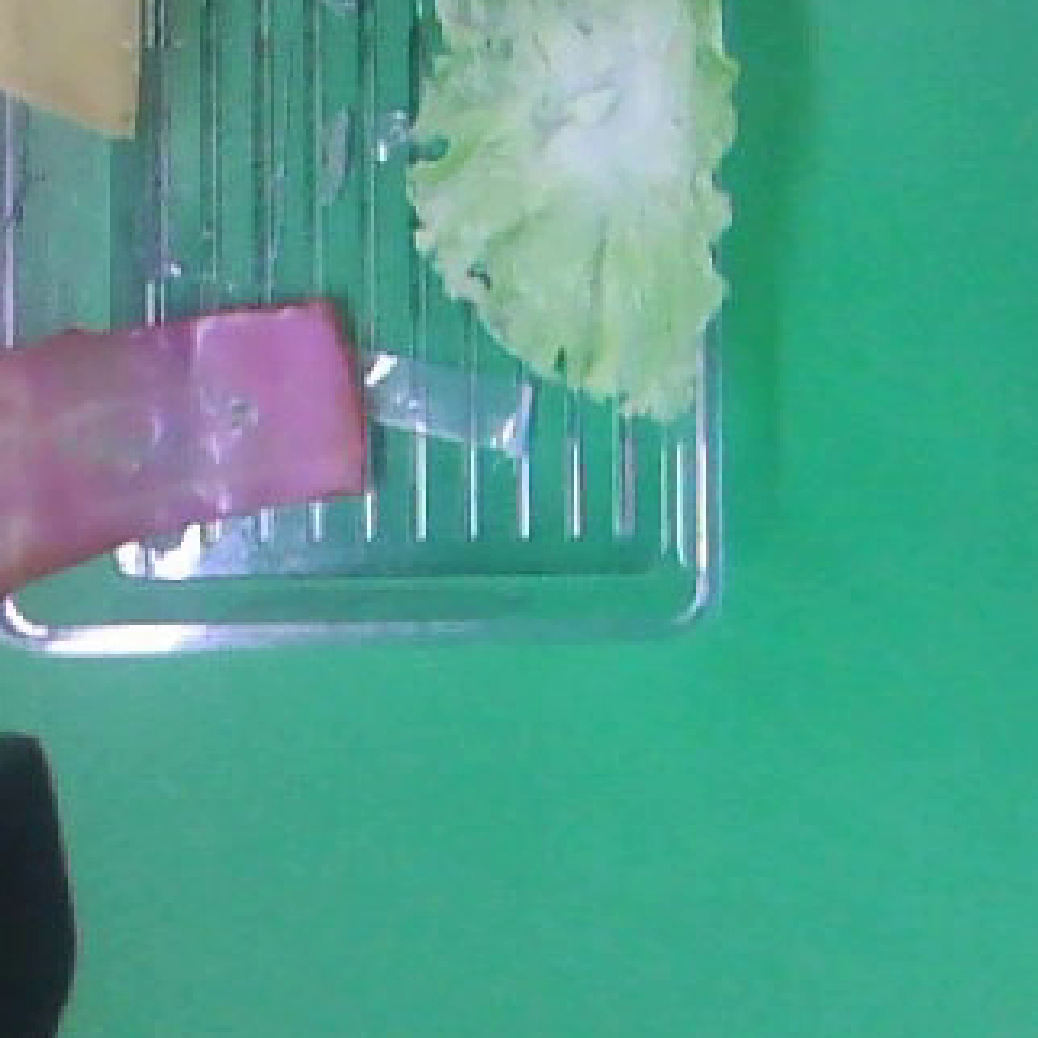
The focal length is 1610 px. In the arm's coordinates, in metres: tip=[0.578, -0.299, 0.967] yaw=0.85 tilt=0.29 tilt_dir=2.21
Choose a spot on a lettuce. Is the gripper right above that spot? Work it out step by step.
Lettuce: at (575, 117)
Spot straight below the gripper: (556, 461)
Gap right in the picture ≈ 0.004 m
Gap up in the picture ≈ 0.074 m
Picture right, in the arm's axes = (cos(yaw), sin(yaw)) = (cos(0.85), sin(0.85)) = (0.660, 0.751)
Picture up, in the arm's axes = (-sin(yaw), cos(yaw)) = (-0.751, 0.660)
Move = gap right × picture right + gap up × picture up = 0.004 × (0.660, 0.751) + 0.074 × (-0.751, 0.660) = (-0.053, 0.052) m
New position = tip + move = (0.578, -0.299) + (-0.053, 0.052) = (0.525, -0.247) m
Length of the move = √((-0.053)² + 0.052²) = 0.074 m
Lined up (within 0.02 m)? 0.074 ≥ 0.02, so no
